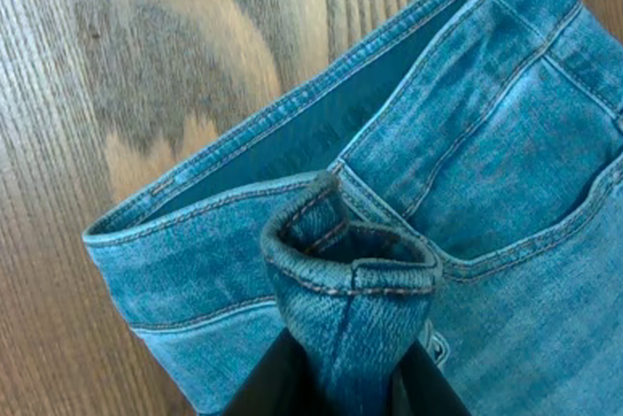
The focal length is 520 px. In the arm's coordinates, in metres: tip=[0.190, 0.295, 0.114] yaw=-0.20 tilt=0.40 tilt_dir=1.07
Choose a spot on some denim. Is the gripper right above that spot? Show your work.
Denim: at (467, 202)
Going straight down, the gripper lands at: (346, 351)
Gap right in the picture ≈ 0.067 m
Gap up in the picture ≈ 0.010 m
Picture right, in the arm's axes = (cos(yaw), sin(yaw)) = (cos(-0.20), sin(-0.20)) = (0.980, -0.199)
Picture up, in the arm's axes = (-sin(yaw), cos(yaw)) = (0.199, 0.980)
Move = gap right · picture right + gap up · picture up = 0.067 · (0.980, -0.199) + 0.010 · (0.199, 0.980) = (0.068, -0.004) m
Target = tip + move = (0.190, 0.295) + (0.068, -0.004) = (0.258, 0.291) m
Distance to move = √(0.068² + (-0.004)²) = 0.068 m
Lined up (within 0.02 m)? 0.068 ≥ 0.02, so no
